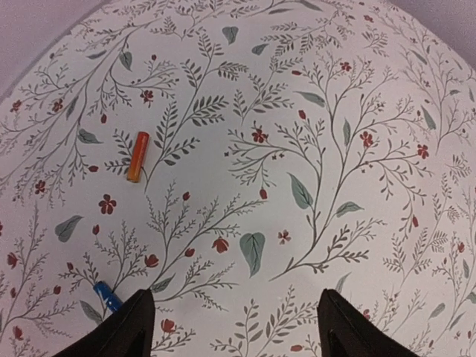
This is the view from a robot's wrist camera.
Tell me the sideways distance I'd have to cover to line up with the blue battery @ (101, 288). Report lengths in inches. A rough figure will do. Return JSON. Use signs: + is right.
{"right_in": -4}
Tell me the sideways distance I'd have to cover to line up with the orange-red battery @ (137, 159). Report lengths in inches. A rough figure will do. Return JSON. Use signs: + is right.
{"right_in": -3}
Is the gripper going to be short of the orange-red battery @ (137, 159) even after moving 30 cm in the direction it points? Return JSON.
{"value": false}
